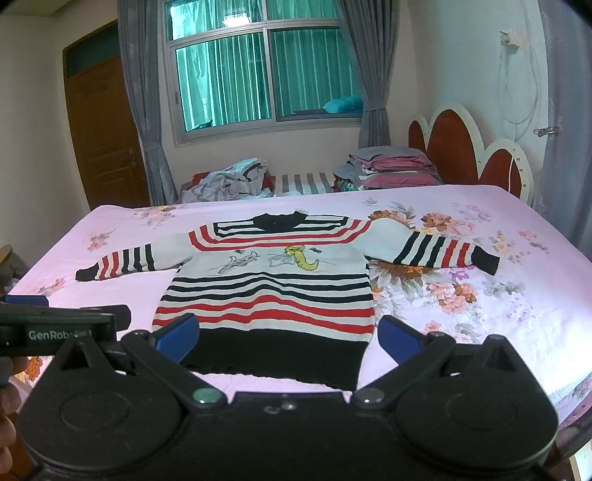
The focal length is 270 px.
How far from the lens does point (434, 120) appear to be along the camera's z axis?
4.975ft

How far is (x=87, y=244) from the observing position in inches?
30.56

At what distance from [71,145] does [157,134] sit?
106.5cm

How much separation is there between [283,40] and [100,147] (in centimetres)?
190.7

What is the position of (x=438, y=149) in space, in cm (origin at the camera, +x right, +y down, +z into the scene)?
(100.0, -67.2, 154.8)

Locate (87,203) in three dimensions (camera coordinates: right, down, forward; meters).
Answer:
(-2.078, -0.488, 2.264)

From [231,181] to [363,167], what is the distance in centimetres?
85.3

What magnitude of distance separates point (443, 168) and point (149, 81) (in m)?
2.29

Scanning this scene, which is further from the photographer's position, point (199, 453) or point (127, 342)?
point (127, 342)

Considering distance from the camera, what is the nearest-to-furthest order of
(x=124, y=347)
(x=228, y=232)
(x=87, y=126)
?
(x=124, y=347)
(x=228, y=232)
(x=87, y=126)

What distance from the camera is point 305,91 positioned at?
204.8 cm

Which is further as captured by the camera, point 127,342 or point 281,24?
point 281,24

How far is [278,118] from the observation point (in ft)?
6.89

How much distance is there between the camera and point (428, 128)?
5.407ft

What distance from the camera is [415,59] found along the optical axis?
5.570ft

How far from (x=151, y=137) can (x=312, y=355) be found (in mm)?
2224

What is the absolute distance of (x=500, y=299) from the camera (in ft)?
1.35

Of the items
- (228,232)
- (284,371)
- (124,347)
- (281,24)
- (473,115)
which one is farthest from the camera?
(281,24)

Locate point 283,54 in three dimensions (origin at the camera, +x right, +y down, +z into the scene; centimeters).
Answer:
(-3.9, -164.8, 188.0)

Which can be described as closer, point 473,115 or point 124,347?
point 124,347

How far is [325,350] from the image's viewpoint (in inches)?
15.33

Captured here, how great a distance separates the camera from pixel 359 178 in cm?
143.5

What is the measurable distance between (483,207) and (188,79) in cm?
234.8
